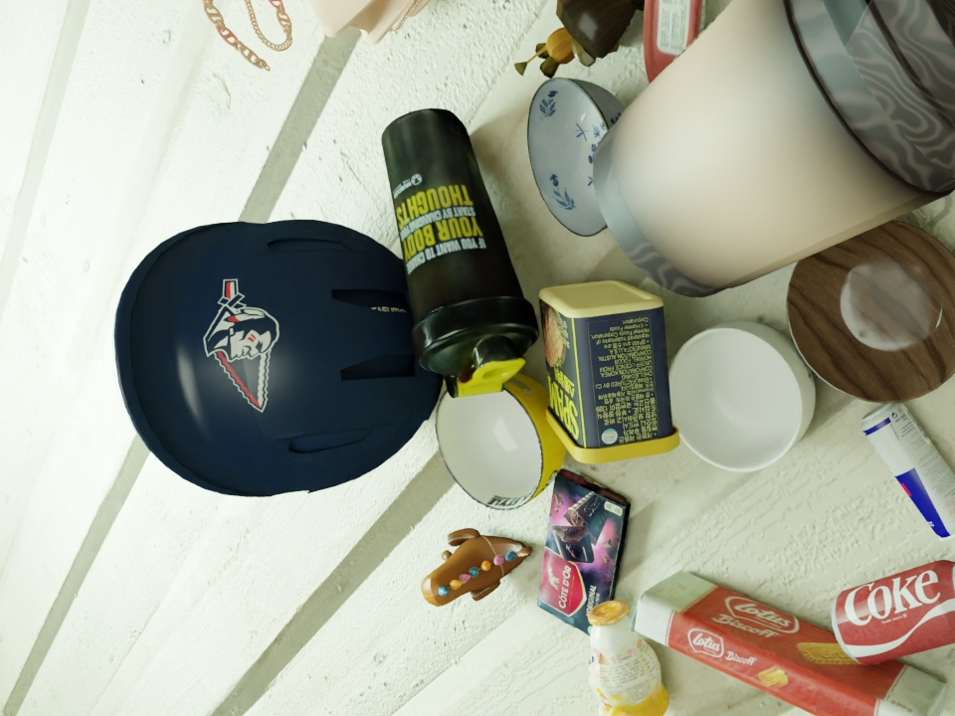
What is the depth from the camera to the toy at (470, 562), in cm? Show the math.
Edge pixels: (421, 591), (532, 548)
Physical size parallel to the image plane: about 10.9 cm
Apparent size = sqrt((532 - 421)^2 + (591 - 548)^2) = 119 px
Focal length: about 910 px
Distance = focal length * physical size / apparent size = 910 * 10.9 / 119 = 83.4 cm
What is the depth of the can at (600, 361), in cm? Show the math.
Edge pixels: (595, 281), (617, 460)
Physical size parallel to the image plane: about 13.1 cm
Apparent size = sqrt((617 - 595)^2 + (460 - 281)^2) = 180 px
Distance = focal length * physical size / apparent size = 910 * 13.1 / 180 = 66.2 cm
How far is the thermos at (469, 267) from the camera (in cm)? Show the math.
Edge pixels: (394, 119), (486, 364)
Physical size parallel to the image plane: about 20.3 cm
Apparent size = sqrt((486 - 394)^2 + (364 - 119)^2) = 262 px
Distance = focal length * physical size / apparent size = 910 * 20.3 / 262 = 70.5 cm
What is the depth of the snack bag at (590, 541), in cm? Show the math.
Edge pixels: (594, 482), (569, 624)
Physical size parallel to the image plane: about 12.8 cm
Apparent size = sqrt((594 - 569)^2 + (624 - 482)^2) = 144 px
Distance = focal length * physical size / apparent size = 910 * 12.8 / 144 = 80.9 cm
